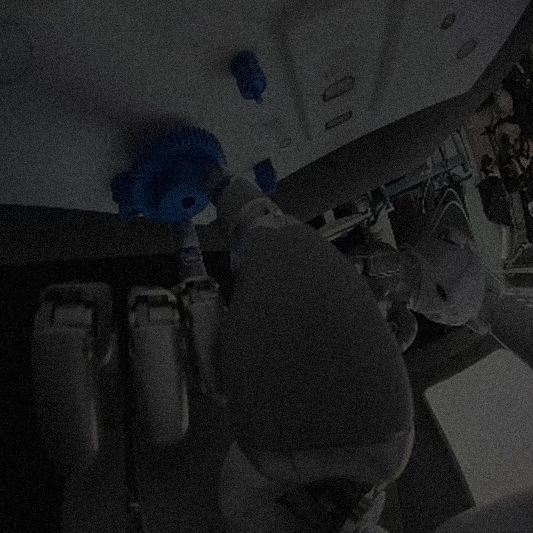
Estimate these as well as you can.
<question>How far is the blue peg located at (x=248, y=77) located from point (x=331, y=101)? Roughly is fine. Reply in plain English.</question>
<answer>A string stretched from the blue peg located at (x=248, y=77) to point (x=331, y=101) would measure 0.07 m.</answer>
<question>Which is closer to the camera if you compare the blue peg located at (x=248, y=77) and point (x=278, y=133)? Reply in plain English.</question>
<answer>Between the blue peg located at (x=248, y=77) and point (x=278, y=133), the one more in the foreground is the blue peg located at (x=248, y=77).</answer>
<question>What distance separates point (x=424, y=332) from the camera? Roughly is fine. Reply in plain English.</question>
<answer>The range from the camera to point (x=424, y=332) is 2.43 m.</answer>
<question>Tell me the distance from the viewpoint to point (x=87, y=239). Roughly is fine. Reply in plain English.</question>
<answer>The scene depth at point (x=87, y=239) is 0.17 m.</answer>
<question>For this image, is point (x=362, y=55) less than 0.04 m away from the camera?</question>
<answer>no</answer>
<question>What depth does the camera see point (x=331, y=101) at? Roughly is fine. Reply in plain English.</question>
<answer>Looking through the camera, point (x=331, y=101) is about 0.13 m away.</answer>
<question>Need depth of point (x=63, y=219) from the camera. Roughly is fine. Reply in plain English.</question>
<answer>In camera coordinates, point (x=63, y=219) has a depth of 0.12 m.</answer>
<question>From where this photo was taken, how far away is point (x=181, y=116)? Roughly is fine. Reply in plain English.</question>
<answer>The depth of point (x=181, y=116) is 0.10 m.</answer>
